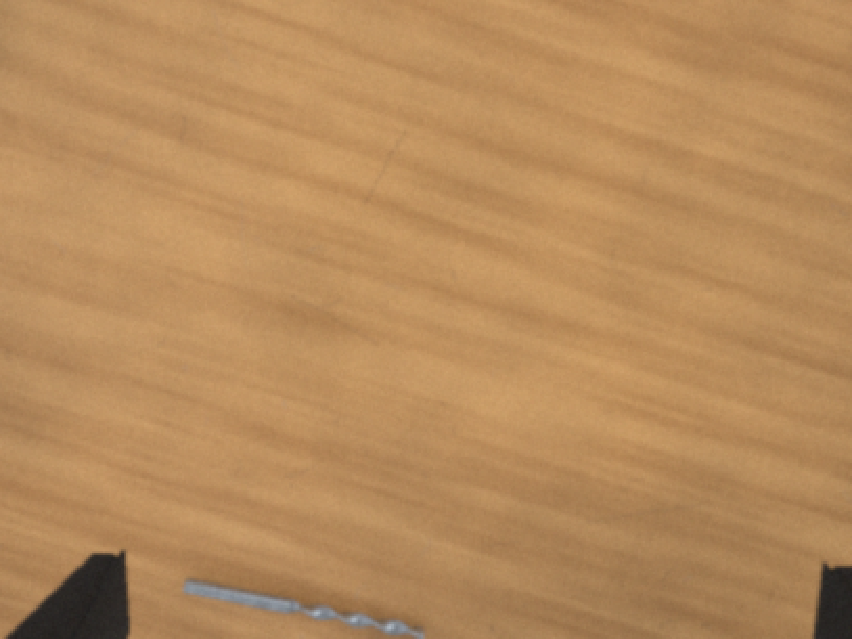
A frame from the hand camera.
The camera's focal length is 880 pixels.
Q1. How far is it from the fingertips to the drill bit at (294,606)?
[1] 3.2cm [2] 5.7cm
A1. 2

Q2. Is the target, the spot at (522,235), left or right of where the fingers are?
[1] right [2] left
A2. 1

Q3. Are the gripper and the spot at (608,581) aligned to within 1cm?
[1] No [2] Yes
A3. 1

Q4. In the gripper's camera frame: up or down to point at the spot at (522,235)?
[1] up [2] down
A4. 1

